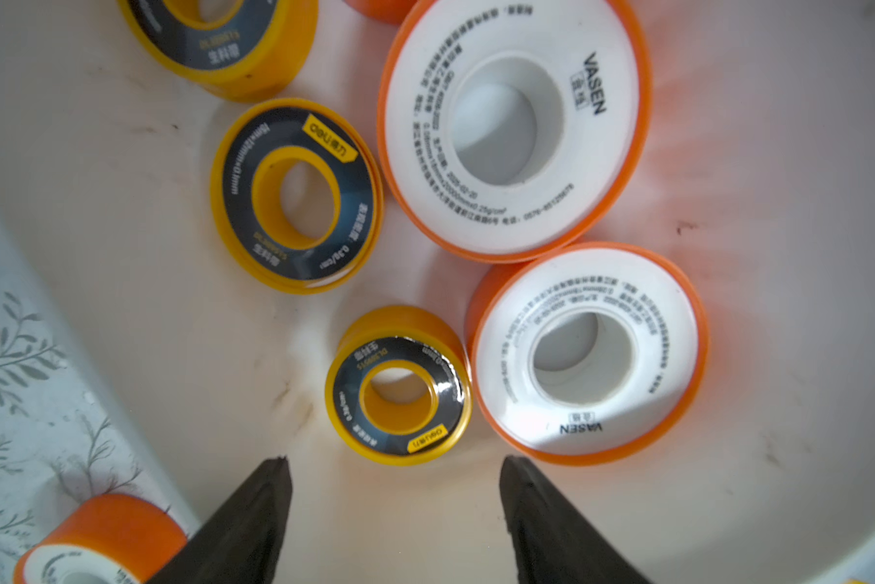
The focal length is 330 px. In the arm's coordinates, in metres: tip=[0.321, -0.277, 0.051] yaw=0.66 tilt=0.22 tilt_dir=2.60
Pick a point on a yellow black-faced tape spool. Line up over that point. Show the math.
Yellow black-faced tape spool: at (243, 53)
Spot straight below the gripper: (411, 419)
Gap right in the image ~ -0.047 m
Gap up in the image ~ 0.110 m
Image right, in the arm's axes = (cos(yaw), sin(yaw)) = (cos(0.66), sin(0.66)) = (0.790, 0.613)
Image up, in the arm's axes = (-sin(yaw), cos(yaw)) = (-0.613, 0.790)
Move = gap right * image right + gap up * image up = -0.047 * (0.790, 0.613) + 0.110 * (-0.613, 0.790) = (-0.105, 0.058) m
Goal = tip + move = (0.321, -0.277) + (-0.105, 0.058) = (0.216, -0.219) m
Length of the move = sqrt((-0.105)**2 + 0.058**2) = 0.120 m
Lined up to begin with (within 0.02 m)? 0.120 >= 0.02, so no
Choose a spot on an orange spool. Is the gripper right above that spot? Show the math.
Orange spool: at (119, 538)
Spot straight below the gripper: (411, 419)
Gap right in the image ~ -0.135 m
Gap up in the image ~ -0.069 m
Image right, in the arm's axes = (cos(yaw), sin(yaw)) = (cos(0.66), sin(0.66)) = (0.790, 0.613)
Image up, in the arm's axes = (-sin(yaw), cos(yaw)) = (-0.613, 0.790)
Move = gap right * image right + gap up * image up = -0.135 * (0.790, 0.613) + (-0.069) * (-0.613, 0.790) = (-0.064, -0.137) m
Goal = tip + move = (0.321, -0.277) + (-0.064, -0.137) = (0.257, -0.414) m
Length of the move = sqrt((-0.064)**2 + (-0.137)**2) = 0.151 m
Lined up (within 0.02 m)? 0.151 >= 0.02, so no
